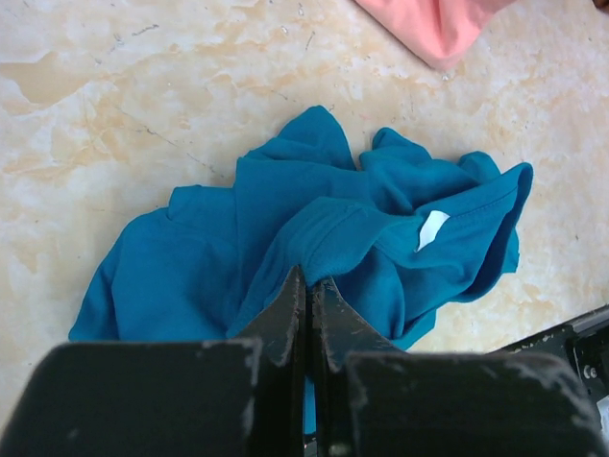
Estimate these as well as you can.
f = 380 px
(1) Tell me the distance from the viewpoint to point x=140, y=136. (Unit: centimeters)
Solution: It's 23.6 centimeters away.
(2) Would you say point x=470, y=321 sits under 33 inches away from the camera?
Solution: yes
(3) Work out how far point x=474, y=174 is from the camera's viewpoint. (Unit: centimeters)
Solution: Point x=474, y=174 sits about 29.9 centimeters away.
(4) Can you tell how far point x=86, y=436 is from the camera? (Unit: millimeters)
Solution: 30 millimeters from the camera.
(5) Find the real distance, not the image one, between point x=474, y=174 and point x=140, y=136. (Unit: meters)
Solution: Roughly 0.248 meters.
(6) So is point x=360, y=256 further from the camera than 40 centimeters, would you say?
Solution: no
